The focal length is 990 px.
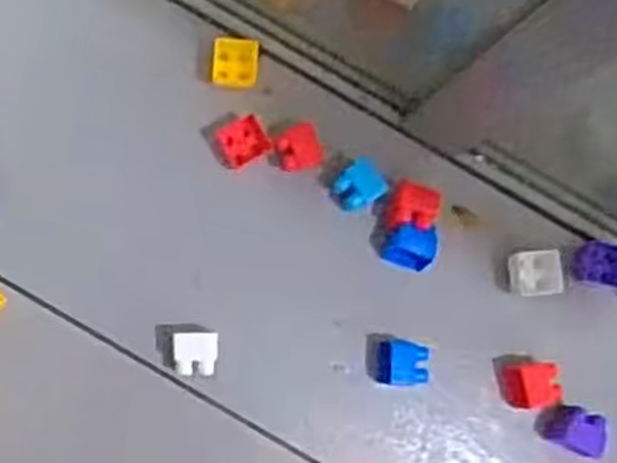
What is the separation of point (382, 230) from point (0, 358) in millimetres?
187

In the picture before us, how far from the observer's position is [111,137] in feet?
1.51

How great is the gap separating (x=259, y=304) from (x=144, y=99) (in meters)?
0.11

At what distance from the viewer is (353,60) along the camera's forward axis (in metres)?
0.49

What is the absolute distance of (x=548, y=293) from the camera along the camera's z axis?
0.48 meters

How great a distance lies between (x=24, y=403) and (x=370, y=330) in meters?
0.16

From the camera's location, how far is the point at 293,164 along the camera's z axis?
0.46 meters

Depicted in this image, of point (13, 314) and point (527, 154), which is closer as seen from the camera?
point (13, 314)

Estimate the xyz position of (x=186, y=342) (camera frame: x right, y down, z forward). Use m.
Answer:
(-0.054, 0.050, 0.439)

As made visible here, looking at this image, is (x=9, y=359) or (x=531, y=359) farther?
(x=531, y=359)

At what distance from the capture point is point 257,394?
0.46 meters

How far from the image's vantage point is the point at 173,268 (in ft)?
1.52

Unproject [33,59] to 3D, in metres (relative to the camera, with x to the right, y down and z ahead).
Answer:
(-0.129, -0.081, 0.453)

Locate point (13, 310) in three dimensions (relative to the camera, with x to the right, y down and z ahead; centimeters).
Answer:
(-13.5, 3.6, 44.1)

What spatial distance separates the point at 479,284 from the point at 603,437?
0.288ft

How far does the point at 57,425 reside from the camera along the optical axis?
1.446 feet

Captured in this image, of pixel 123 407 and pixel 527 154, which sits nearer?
pixel 123 407

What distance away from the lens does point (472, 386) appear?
48.3cm

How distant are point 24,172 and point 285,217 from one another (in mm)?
125

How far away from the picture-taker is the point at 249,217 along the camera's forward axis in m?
0.47

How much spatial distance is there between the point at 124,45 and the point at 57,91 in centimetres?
3.8
